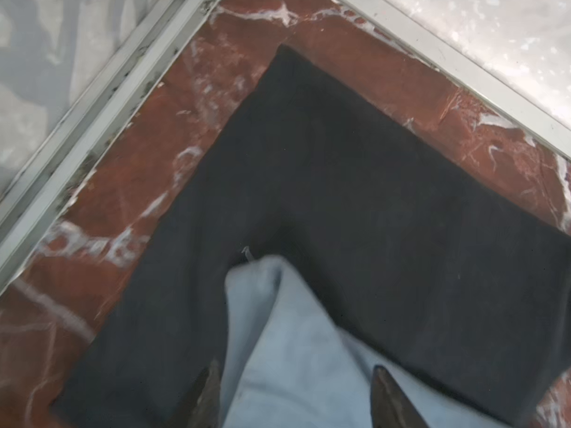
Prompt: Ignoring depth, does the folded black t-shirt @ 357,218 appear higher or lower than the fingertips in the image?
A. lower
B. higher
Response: B

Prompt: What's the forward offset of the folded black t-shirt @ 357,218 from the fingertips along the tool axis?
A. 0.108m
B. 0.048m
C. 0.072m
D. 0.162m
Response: A

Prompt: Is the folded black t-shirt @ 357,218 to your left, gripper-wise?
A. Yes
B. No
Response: B

